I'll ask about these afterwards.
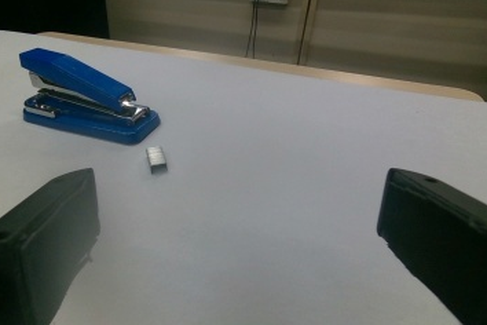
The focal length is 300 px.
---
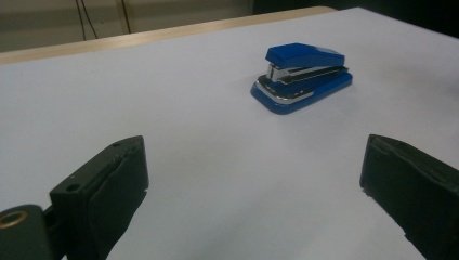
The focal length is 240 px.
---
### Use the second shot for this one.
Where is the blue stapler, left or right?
Right

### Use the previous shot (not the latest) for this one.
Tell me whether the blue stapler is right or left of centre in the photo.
Left

